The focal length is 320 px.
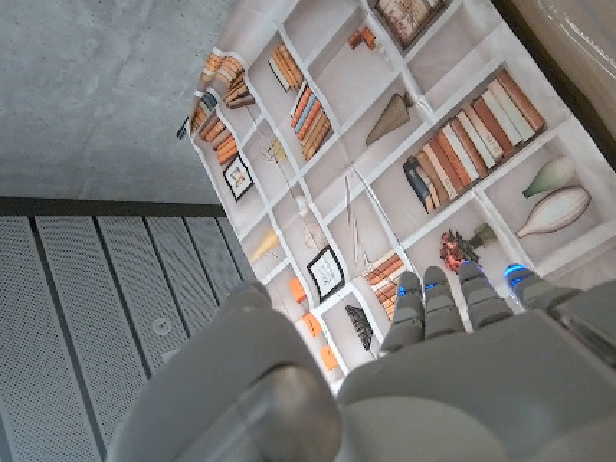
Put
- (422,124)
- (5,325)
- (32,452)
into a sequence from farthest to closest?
(5,325)
(32,452)
(422,124)

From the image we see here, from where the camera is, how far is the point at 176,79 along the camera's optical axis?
1300 mm

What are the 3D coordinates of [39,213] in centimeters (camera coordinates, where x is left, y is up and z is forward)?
(103.3, 5.3, 145.2)

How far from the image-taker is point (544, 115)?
51.1 cm

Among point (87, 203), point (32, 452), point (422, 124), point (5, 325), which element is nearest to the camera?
point (422, 124)

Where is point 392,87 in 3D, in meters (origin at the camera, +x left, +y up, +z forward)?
(-0.195, 0.297, 0.721)

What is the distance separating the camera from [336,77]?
818 millimetres

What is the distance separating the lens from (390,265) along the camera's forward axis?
0.71 meters

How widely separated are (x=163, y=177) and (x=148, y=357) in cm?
77.2

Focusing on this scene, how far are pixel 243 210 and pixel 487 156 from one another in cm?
70.5

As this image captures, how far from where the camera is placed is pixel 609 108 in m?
0.42

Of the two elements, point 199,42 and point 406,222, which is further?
point 199,42

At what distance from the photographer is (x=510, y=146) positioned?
21.54 inches

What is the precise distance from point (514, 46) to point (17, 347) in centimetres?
157.3

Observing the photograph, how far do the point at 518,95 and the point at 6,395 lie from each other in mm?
1540

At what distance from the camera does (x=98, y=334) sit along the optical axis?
1317 mm

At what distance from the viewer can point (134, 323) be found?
1418 mm

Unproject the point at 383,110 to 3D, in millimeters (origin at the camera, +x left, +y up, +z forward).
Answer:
(-179, 254, 734)

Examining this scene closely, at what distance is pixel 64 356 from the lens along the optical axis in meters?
1.22

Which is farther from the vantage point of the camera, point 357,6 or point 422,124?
point 357,6

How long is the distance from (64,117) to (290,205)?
2.871ft

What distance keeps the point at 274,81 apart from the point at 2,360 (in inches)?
45.01
